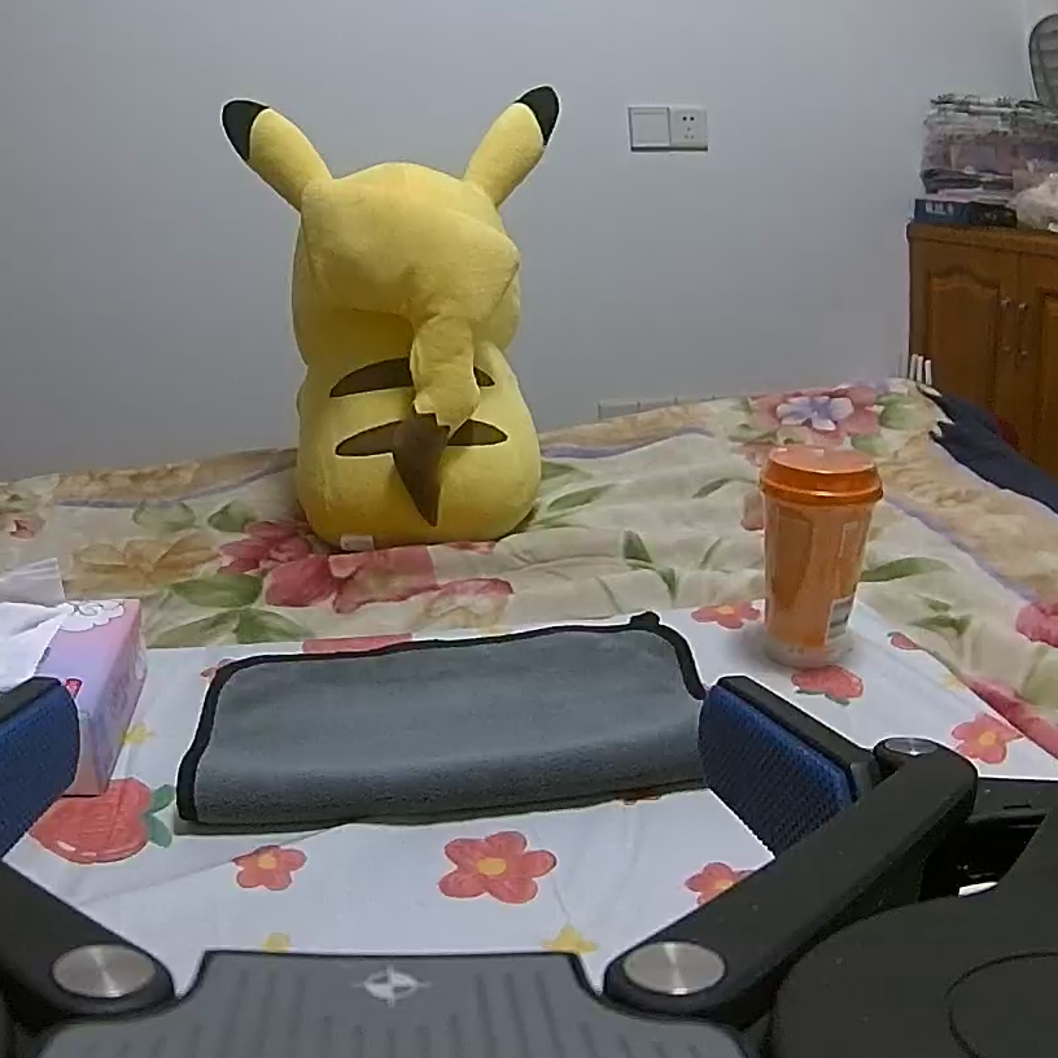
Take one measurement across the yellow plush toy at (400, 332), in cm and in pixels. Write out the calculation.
True size ≈ 35.5 cm
Endpoints: (393, 164), (410, 542)
Apparent size = √((410 − 393)² + (542 − 164)²) = 378 px
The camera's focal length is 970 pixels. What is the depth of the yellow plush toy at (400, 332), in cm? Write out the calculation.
Depth = focal length × true size / apparent size = 970 × 35.5 / 378 = 91.1 cm
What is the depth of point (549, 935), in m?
0.379
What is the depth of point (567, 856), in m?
0.433
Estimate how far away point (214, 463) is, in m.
1.171
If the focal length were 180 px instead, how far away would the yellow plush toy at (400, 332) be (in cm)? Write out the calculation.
Depth = focal length × true size / apparent size = 180 × 35.5 / 378 = 16.9 cm
